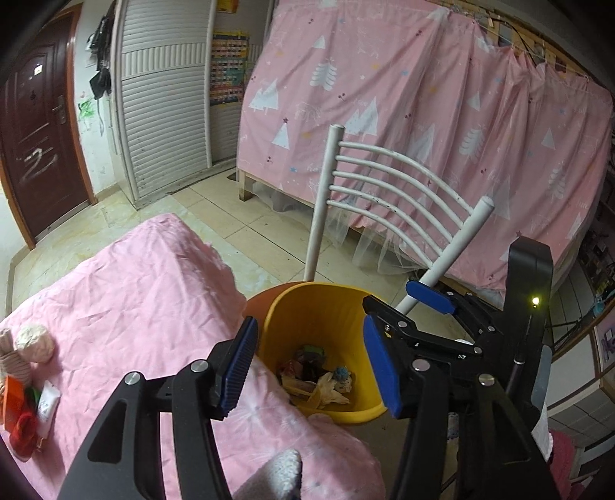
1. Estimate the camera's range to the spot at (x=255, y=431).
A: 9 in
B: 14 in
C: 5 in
C: 5 in
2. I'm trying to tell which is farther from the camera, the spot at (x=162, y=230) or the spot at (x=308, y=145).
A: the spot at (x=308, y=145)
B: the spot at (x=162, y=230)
A: the spot at (x=308, y=145)
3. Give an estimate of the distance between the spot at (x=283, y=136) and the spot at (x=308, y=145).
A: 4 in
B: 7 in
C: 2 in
B: 7 in
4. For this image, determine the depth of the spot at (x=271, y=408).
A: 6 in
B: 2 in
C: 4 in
A: 6 in
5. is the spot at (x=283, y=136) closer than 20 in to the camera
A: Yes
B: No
B: No
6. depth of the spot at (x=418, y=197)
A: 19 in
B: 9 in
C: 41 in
C: 41 in
